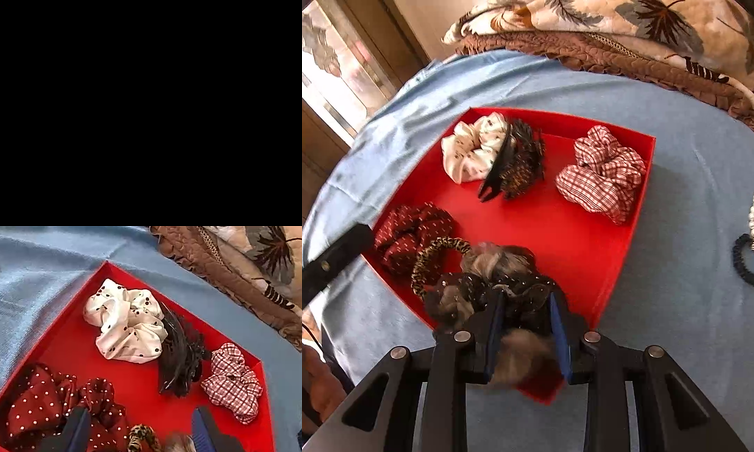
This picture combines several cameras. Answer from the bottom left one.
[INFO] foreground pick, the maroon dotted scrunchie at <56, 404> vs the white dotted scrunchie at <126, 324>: the maroon dotted scrunchie
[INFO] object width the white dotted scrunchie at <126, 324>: 3.4 inches
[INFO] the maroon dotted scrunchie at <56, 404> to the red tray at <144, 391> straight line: 4.0 inches
